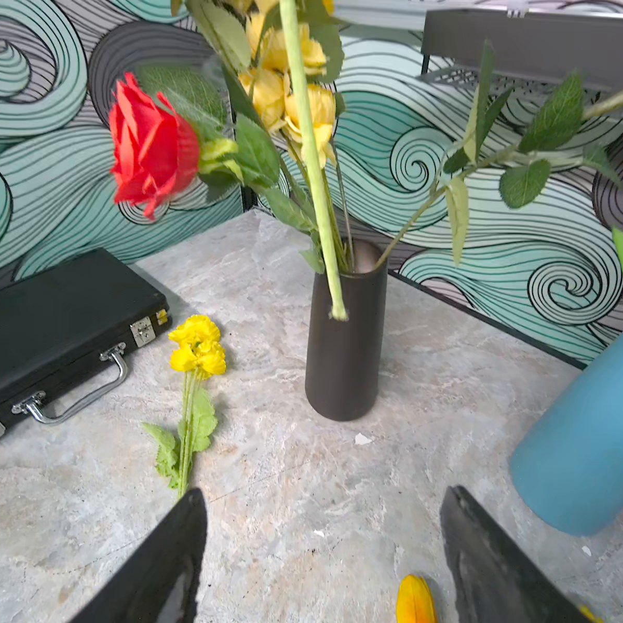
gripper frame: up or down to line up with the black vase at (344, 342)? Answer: down
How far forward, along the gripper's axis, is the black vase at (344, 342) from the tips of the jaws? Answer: 26.5 cm
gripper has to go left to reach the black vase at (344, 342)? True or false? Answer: false
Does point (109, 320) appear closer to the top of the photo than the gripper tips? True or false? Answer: true
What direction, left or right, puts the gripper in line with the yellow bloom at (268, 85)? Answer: left
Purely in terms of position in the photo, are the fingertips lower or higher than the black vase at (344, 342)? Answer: lower
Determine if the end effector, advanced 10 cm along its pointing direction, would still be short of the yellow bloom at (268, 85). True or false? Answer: true
